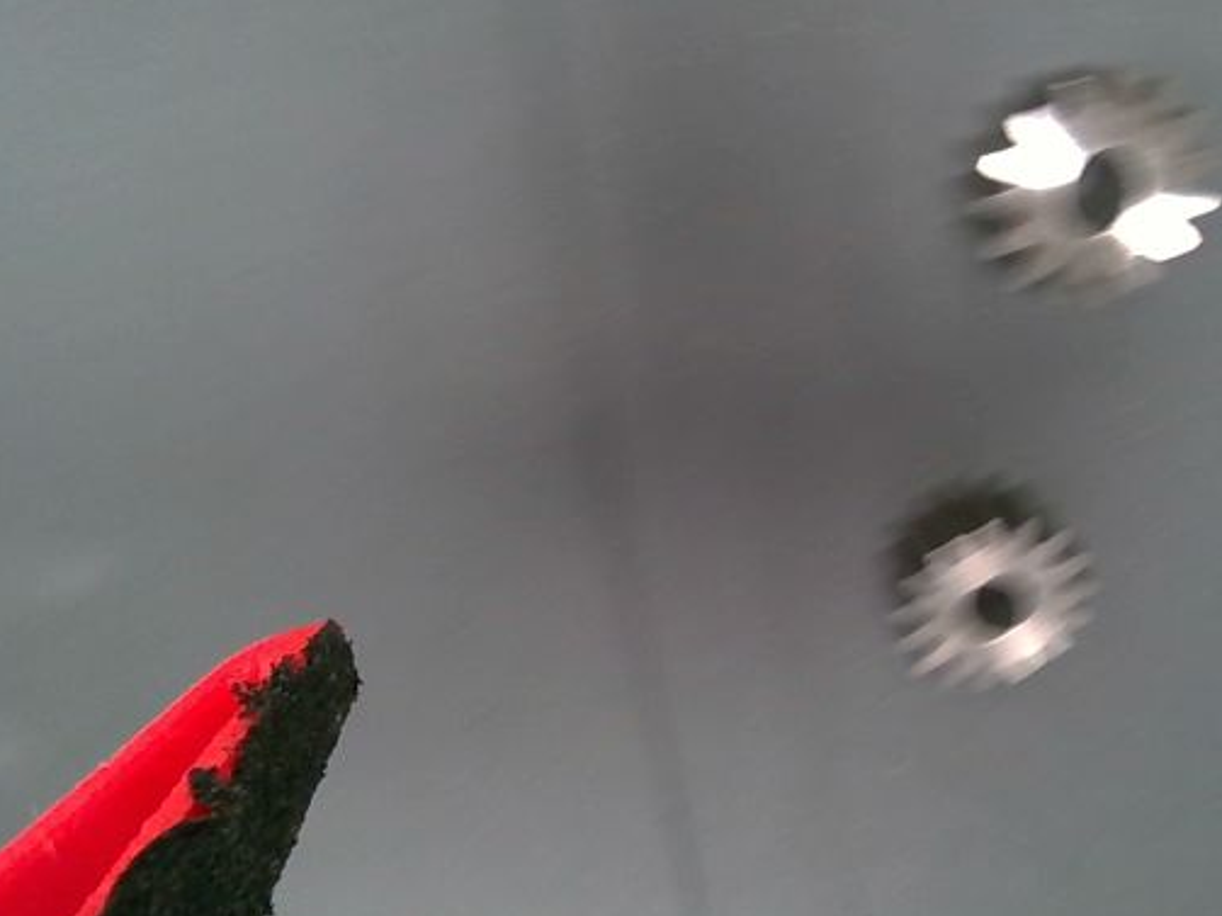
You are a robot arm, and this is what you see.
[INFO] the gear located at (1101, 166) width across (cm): 4.8
